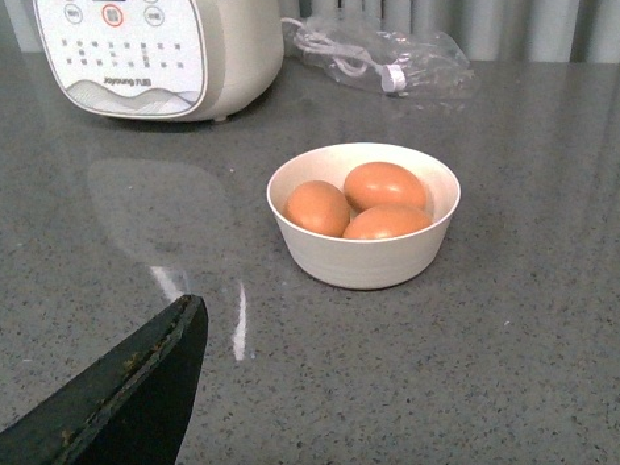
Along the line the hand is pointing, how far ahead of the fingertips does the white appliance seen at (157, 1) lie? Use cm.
37 cm.
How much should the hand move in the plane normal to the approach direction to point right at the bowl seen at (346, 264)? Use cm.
2 cm left and 11 cm down.
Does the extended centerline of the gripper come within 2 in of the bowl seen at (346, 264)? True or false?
False.
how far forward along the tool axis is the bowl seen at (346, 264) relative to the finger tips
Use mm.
157 mm.
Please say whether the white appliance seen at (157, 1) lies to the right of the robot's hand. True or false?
False.
